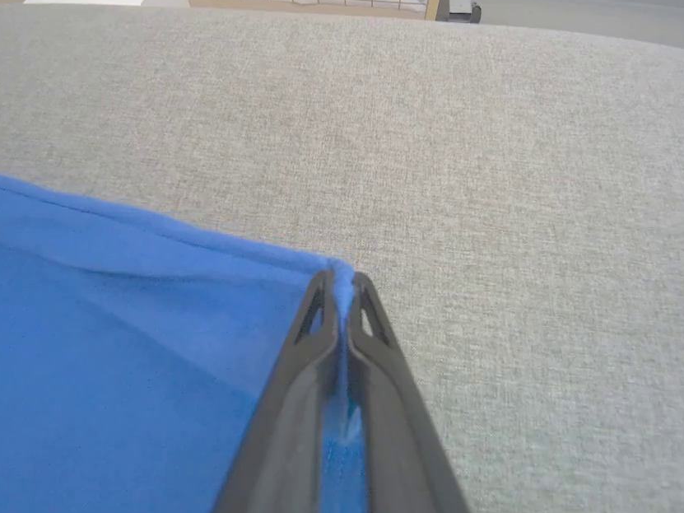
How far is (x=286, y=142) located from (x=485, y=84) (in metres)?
0.12

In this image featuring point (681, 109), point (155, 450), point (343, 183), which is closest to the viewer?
point (155, 450)

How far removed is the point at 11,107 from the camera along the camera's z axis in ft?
0.73

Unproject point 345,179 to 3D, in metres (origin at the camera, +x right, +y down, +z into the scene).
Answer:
(0.002, -0.038, 0.201)

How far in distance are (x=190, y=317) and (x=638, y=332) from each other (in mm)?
182

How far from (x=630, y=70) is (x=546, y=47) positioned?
0.169 ft

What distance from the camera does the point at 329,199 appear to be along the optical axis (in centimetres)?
19.6

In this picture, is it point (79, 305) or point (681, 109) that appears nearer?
point (79, 305)

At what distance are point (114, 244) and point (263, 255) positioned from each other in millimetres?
67

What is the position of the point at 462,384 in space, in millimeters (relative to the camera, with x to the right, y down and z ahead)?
(46, 49, 159)

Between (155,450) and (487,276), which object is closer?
(155,450)

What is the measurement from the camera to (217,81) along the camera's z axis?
9.24 inches

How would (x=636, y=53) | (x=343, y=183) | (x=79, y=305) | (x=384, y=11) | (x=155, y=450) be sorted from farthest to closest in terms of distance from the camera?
(x=384, y=11)
(x=636, y=53)
(x=343, y=183)
(x=79, y=305)
(x=155, y=450)

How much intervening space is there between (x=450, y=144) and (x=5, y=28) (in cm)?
31.7

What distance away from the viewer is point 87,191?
19.6cm

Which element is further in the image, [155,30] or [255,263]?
[155,30]

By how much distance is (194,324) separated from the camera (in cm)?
16.0

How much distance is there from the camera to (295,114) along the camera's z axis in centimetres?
22.2

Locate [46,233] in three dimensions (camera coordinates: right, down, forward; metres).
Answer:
(-0.131, -0.010, 0.175)

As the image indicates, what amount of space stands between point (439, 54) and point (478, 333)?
179 mm

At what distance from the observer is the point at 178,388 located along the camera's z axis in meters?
0.15

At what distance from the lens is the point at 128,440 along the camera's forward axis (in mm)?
144

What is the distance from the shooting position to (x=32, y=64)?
0.801 ft
